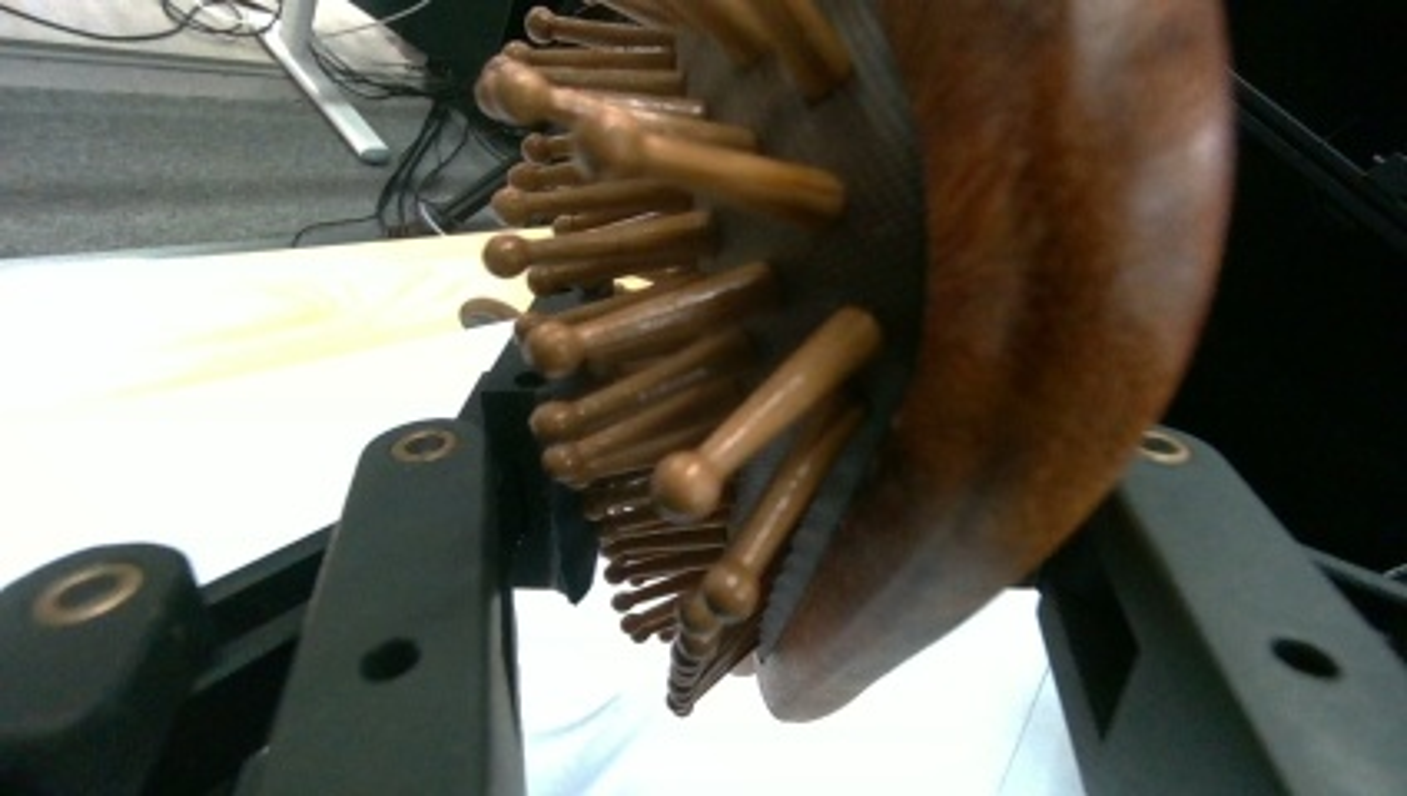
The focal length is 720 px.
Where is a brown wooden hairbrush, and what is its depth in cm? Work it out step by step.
Position in the image: (907, 197)
Edges: (529, 359), (1186, 359)
Apparent size = 1186 - 529 = 657 px
Real size ≈ 5.6 cm
Depth = focal length · real size / apparent size = 720 · 5.6 / 657 = 6.1 cm
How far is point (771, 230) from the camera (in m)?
0.077
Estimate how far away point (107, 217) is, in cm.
115.2
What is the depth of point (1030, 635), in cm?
52.4
